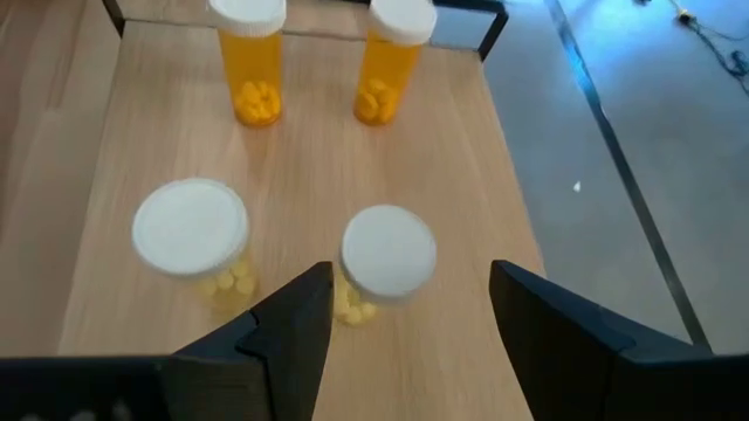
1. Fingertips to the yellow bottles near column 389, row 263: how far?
1.5 centimeters
